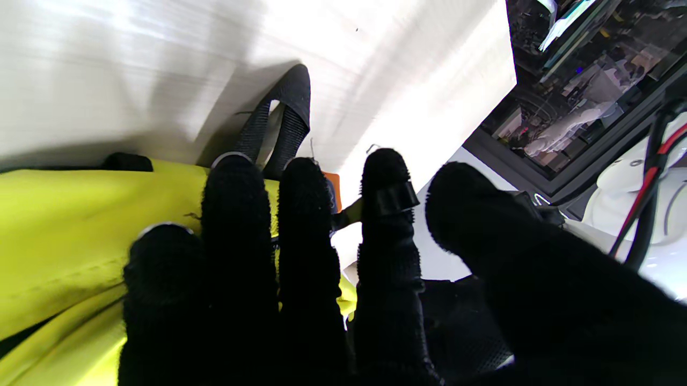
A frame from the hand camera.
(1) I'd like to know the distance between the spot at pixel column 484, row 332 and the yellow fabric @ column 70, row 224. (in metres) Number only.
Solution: 0.229
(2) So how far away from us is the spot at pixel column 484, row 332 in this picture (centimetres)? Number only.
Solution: 19.6
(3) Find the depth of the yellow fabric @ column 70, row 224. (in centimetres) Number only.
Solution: 8.9
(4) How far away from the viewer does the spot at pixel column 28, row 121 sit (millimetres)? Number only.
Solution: 85
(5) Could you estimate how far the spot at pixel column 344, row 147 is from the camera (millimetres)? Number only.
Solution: 259
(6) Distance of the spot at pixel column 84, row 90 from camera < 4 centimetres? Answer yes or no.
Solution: No.
